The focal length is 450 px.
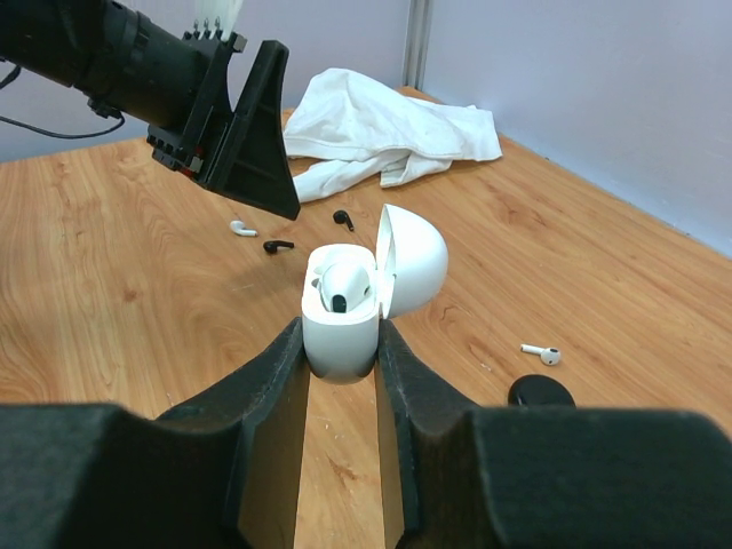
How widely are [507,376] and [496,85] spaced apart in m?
0.562

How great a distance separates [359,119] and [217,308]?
34.7 cm

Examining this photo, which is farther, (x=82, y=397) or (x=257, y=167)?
(x=82, y=397)

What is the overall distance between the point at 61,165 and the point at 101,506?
0.699 meters

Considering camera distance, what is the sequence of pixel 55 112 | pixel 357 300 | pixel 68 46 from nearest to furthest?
pixel 357 300 → pixel 68 46 → pixel 55 112

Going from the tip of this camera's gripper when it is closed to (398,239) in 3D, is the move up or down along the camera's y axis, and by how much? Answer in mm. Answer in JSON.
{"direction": "up", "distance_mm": 28}

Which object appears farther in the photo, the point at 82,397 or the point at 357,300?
the point at 82,397

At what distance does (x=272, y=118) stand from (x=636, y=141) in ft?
1.704

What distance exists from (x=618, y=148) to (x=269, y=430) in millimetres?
676

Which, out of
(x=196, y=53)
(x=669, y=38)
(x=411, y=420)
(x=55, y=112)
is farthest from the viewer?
(x=55, y=112)

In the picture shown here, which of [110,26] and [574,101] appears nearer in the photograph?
[110,26]

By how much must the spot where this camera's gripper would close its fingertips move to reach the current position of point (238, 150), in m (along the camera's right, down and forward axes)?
(-0.071, -0.095, 0.126)

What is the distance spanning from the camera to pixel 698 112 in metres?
0.515

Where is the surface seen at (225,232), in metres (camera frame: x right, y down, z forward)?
(-0.154, -0.044, 0.499)

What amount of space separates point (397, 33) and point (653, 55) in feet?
1.494

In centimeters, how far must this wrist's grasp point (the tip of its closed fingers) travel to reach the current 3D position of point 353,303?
3.7

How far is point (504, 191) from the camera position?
1.951ft

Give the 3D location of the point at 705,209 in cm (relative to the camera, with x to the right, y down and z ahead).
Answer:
(42.2, -7.6, 54.2)

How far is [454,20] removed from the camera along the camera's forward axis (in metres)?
0.776

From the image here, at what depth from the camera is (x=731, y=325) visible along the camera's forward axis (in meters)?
0.426

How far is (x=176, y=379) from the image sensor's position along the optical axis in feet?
1.154

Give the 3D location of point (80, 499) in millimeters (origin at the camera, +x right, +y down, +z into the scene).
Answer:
(-20, 16, 31)

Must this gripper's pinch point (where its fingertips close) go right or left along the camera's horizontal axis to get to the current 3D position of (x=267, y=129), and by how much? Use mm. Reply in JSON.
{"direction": "left", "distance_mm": 57}

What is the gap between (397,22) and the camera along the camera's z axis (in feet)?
2.689

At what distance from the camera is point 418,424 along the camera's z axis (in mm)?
65

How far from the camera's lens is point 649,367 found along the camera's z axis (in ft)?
1.255

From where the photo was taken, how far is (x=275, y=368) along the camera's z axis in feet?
0.326
